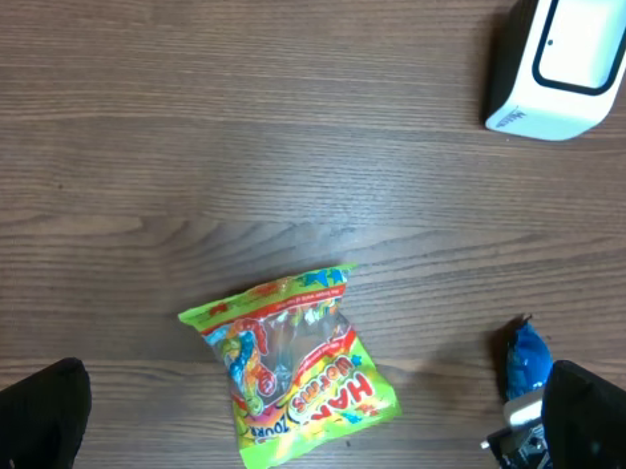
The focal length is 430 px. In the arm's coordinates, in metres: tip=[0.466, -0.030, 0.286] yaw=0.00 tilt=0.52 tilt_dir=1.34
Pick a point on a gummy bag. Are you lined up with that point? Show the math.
Gummy bag: pixel (313, 395)
Going straight down, the gripper lands at: (268, 289)
Error right in the picture ≈ 0.037 m
Error up in the picture ≈ -0.088 m
Picture right, in the arm's axes = (cos(yaw), sin(yaw)) = (cos(0.00), sin(0.00)) = (1.000, 0.000)
Picture up, in the arm's axes = (-sin(yaw), cos(yaw)) = (0.000, 1.000)
Move = error right · picture right + error up · picture up = 0.037 · (1.000, 0.000) + (-0.088) · (0.000, 1.000) = (0.037, -0.088) m
New position = tip + move = (0.466, -0.030) + (0.037, -0.088) = (0.503, -0.118) m
Length of the move = √(0.037² + (-0.088)²) = 0.095 m
Lined up (within 0.02 m)? 0.095 ≥ 0.02, so no
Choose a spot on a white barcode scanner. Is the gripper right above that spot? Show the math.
White barcode scanner: pixel (572, 28)
Going straight down, the gripper lands at: (268, 289)
Error right in the picture ≈ 0.233 m
Error up in the picture ≈ 0.208 m
Picture right, in the arm's axes = (cos(yaw), sin(yaw)) = (cos(0.00), sin(0.00)) = (1.000, 0.000)
Picture up, in the arm's axes = (-sin(yaw), cos(yaw)) = (0.000, 1.000)
Move = error right · picture right + error up · picture up = 0.233 · (1.000, 0.000) + 0.208 · (0.000, 1.000) = (0.233, 0.208) m
New position = tip + move = (0.466, -0.030) + (0.233, 0.208) = (0.699, 0.178) m
Length of the move = √(0.233² + 0.208²) = 0.312 m
Lined up (within 0.02 m)? 0.312 ≥ 0.02, so no
